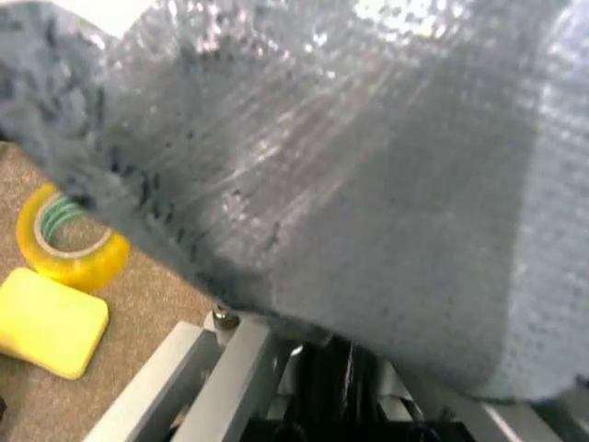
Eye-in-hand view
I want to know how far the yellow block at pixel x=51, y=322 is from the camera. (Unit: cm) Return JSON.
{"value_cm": 33.5}
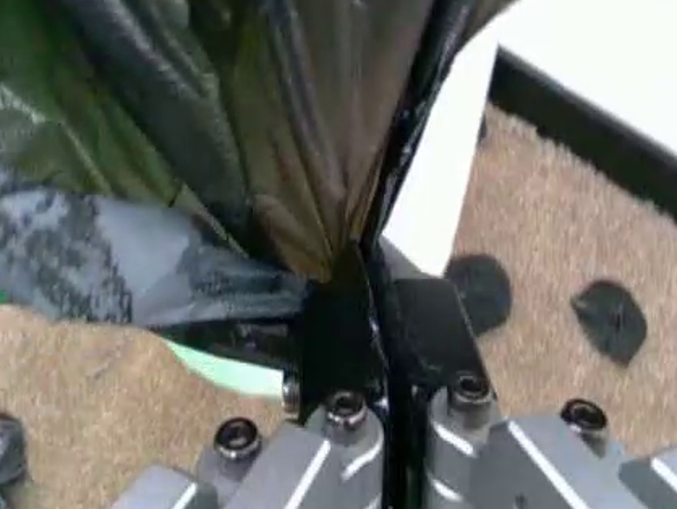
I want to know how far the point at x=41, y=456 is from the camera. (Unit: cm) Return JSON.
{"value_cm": 39.6}
